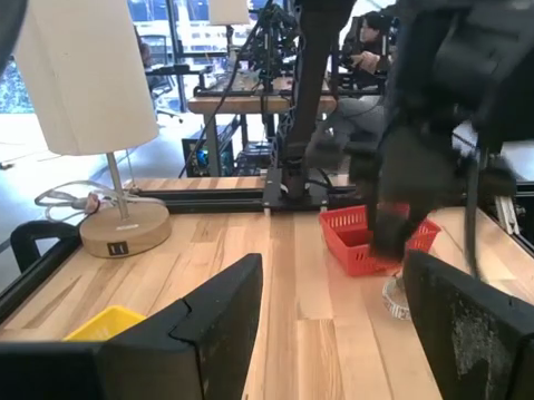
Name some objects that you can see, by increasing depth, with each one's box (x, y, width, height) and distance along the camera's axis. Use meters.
- yellow plastic bin: [64, 305, 82, 36]; 0.371 m
- wooden workbench: [187, 77, 149, 38]; 1.817 m
- office chair: [142, 35, 42, 89]; 4.501 m

